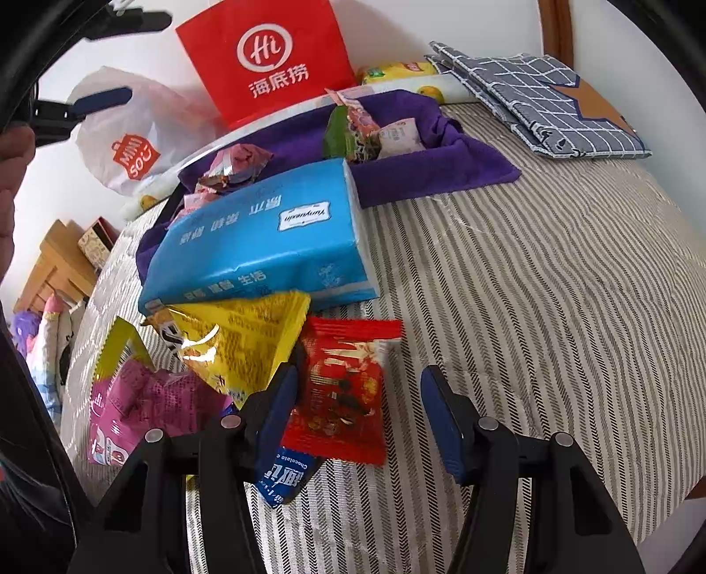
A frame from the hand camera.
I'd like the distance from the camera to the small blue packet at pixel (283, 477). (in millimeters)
108mm
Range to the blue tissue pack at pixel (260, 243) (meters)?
0.13m
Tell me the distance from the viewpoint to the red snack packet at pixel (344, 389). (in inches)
4in
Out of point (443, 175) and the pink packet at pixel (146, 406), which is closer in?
the pink packet at pixel (146, 406)
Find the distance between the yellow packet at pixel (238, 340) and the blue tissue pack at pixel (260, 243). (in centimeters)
5cm
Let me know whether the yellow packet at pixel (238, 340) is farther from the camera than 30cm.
no
